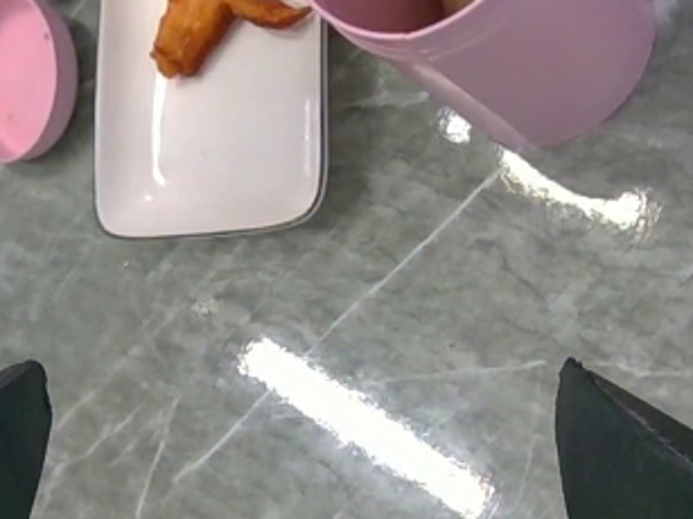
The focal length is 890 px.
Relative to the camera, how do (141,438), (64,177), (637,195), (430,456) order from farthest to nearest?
(64,177) > (141,438) > (430,456) > (637,195)

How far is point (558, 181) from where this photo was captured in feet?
1.382

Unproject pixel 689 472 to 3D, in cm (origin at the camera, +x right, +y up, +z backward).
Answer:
(3.7, -2.3, -9.5)

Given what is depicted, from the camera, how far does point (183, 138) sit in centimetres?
51.7

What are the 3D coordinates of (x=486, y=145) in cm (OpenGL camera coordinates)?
(6.9, 5.6, -44.0)

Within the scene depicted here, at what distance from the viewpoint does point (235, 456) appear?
488mm

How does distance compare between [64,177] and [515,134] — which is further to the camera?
[64,177]

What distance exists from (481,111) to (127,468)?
303mm

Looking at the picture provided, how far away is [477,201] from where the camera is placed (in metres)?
0.439

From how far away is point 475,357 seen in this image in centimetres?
43.1

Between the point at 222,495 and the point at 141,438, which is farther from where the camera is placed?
the point at 141,438

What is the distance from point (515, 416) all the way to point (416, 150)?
14.3 centimetres

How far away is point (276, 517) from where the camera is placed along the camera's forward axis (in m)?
0.472

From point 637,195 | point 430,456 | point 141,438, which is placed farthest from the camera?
point 141,438

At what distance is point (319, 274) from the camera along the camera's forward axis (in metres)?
0.477

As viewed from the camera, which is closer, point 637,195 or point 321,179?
point 637,195

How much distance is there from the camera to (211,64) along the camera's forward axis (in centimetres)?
51.4

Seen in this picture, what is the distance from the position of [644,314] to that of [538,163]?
0.285ft

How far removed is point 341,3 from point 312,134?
0.416 feet

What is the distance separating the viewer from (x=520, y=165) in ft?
1.415

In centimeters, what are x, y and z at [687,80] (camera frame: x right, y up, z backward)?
(15.2, 8.0, -40.0)

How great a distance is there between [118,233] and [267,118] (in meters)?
0.109

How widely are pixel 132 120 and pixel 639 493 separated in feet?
1.515
